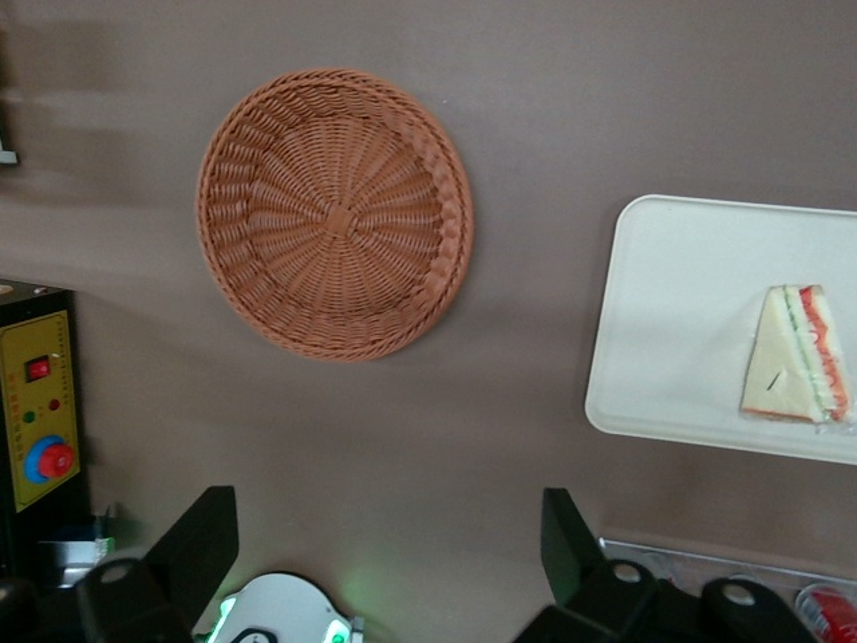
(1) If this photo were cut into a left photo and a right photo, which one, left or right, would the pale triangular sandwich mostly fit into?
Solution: right
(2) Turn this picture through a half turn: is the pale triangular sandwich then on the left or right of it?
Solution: left
